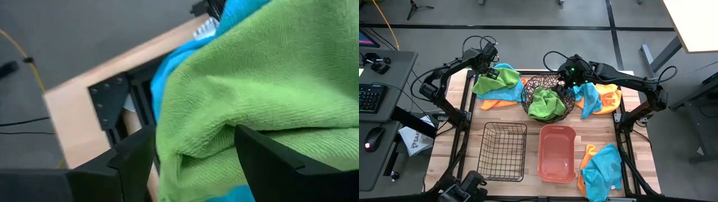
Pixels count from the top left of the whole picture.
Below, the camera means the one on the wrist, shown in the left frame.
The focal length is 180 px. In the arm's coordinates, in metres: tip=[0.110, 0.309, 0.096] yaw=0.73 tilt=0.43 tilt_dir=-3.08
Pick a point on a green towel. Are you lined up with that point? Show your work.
Green towel: pixel (241, 84)
Where the gripper would land: (202, 130)
Offset right in the picture ≈ 0.023 m
Offset up in the picture ≈ 0.030 m
Picture right, in the arm's axes = (cos(yaw), sin(yaw)) = (cos(0.73), sin(0.73)) = (0.745, 0.667)
Picture up, in the arm's axes = (-sin(yaw), cos(yaw)) = (-0.667, 0.745)
Move = offset right × picture right + offset up × picture up = 0.023 × (0.745, 0.667) + 0.030 × (-0.667, 0.745) = (-0.003, 0.038) m
Goal = tip + move = (0.110, 0.309) + (-0.003, 0.038) = (0.107, 0.347) m
Distance to move = √((-0.003)² + 0.038²) = 0.038 m
Lined up (within 0.02 m)? 0.038 ≥ 0.02, so no
